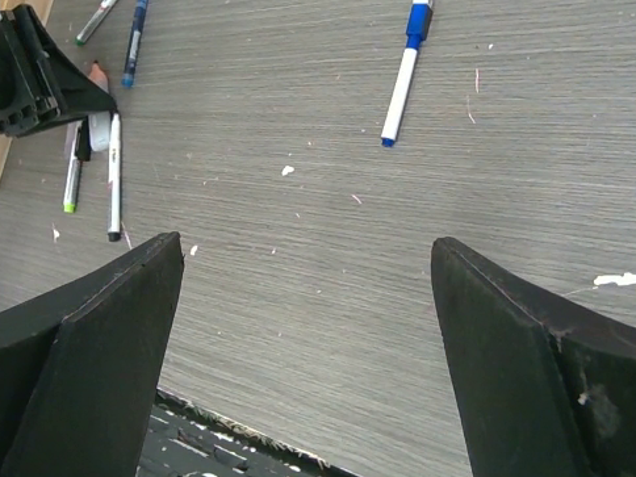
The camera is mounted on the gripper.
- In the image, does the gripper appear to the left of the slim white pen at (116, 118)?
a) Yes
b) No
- b
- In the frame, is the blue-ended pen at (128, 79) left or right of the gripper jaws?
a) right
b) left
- b
